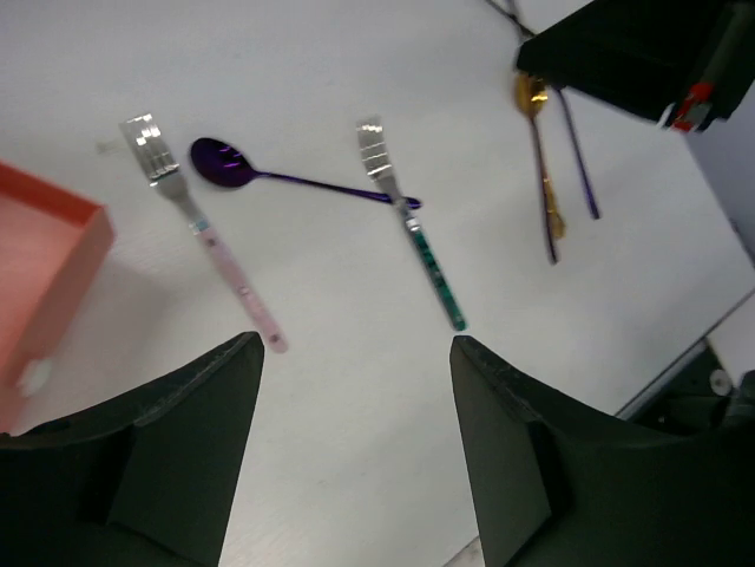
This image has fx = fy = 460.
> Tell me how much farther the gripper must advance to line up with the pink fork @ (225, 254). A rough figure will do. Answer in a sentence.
For the fingertips to be even with the pink fork @ (225, 254), the arm must advance 174 mm.
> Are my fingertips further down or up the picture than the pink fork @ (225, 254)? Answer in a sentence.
The fingertips are further down in the picture.
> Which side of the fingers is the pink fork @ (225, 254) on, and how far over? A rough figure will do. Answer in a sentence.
For the fingers to line up with the pink fork @ (225, 254), the hand should shift 113 mm to the left.
